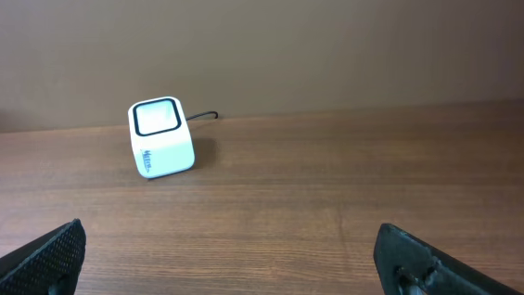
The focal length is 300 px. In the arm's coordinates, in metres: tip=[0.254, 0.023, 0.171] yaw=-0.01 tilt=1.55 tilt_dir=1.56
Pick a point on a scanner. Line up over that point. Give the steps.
Scanner: at (160, 137)
Where the gripper would land: below the picture
Offset right in the picture ≈ -0.121 m
Offset up in the picture ≈ 0.336 m
Picture right, in the arm's axes = (cos(yaw), sin(yaw)) = (cos(-0.01), sin(-0.01)) = (1.000, -0.010)
Picture up, in the arm's axes = (-sin(yaw), cos(yaw)) = (0.010, 1.000)
Move = offset right · picture right + offset up · picture up = -0.121 · (1.000, -0.010) + 0.336 · (0.010, 1.000) = (-0.118, 0.337) m
Goal = tip + move = (0.254, 0.023) + (-0.118, 0.337) = (0.136, 0.360) m
Distance to move = √((-0.118)² + 0.337²) = 0.357 m
Lined up before moving (within 0.02 m)? 0.357 ≥ 0.02, so no
